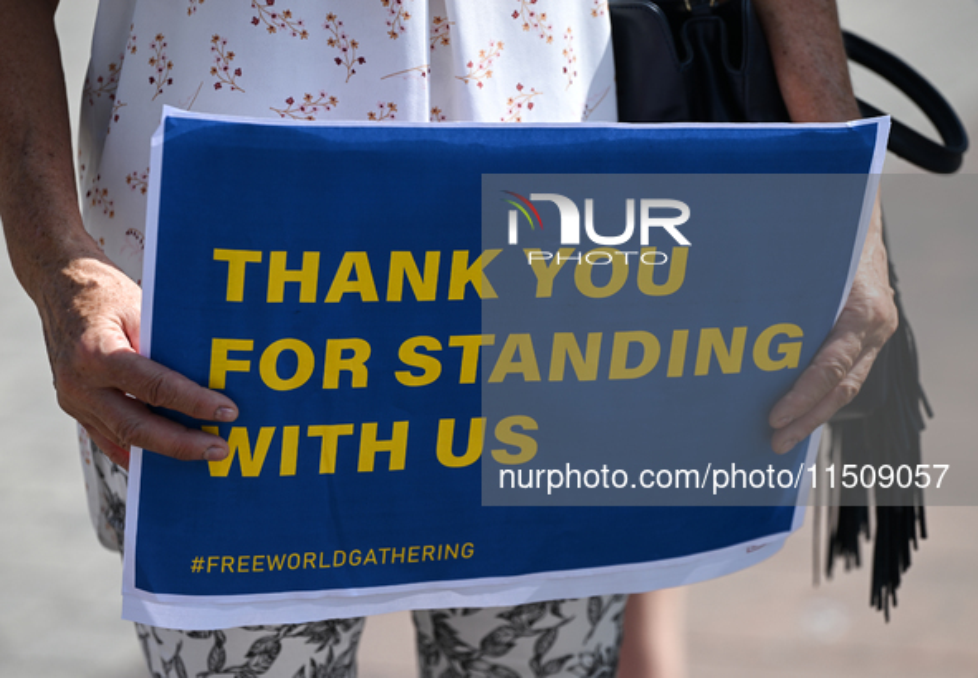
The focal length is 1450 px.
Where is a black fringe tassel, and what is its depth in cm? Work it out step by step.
Location: (882, 448)
Opposite edges: (872, 604), (892, 267)
Size in pixels = sqrt((892 - 872)**2 + (604 - 267)**2) = 338 px
Actual size ~ 22.5 cm
Distance from the camera = focal length * actual size / size in pixels = 1450 * 22.5 / 338 = 96.5 cm
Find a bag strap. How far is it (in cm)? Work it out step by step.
Location: (922, 100)
Opposite edges: (848, 32), (957, 169)
Size in pixels = sqrt((957 - 848)**2 + (169 - 32)**2) = 175 px
Actual size ~ 11.9 cm
Distance from the camera = focal length * actual size / size in pixels = 1450 * 11.9 / 175 = 98.6 cm
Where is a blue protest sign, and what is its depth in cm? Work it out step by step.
Location: (482, 358)
Opposite edges: (138, 457), (853, 265)
Size in pixels = sqrt((853 - 138)**2 + (457 - 265)**2) = 740 px
Actual size ~ 38.9 cm
Distance from the camera = focal length * actual size / size in pixels = 1450 * 38.9 / 740 = 76.2 cm
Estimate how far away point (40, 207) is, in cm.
74.6
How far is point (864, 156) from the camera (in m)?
0.779
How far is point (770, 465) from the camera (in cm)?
83.1
